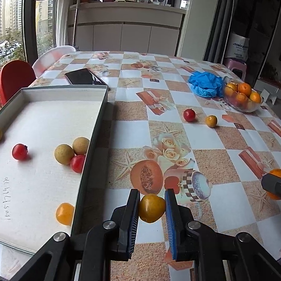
From the viewpoint of this photo, the glossy checked oilcloth at pixel (x=206, y=140) is 26.3 centimetres away.
Out of the spot at (x=164, y=263) and the spot at (x=211, y=29), closest to the camera is the spot at (x=164, y=263).
The distance between the lens and the spot at (x=92, y=87) is 29.9 centimetres.
When the spot at (x=99, y=155) and the spot at (x=225, y=240) are compared by camera distance, the farther is the spot at (x=99, y=155).
Of the spot at (x=202, y=172) and the spot at (x=194, y=235), the one sitting further away is the spot at (x=202, y=172).
A string stretched from the spot at (x=92, y=87) to the spot at (x=211, y=29) would measure 157.8 centimetres.
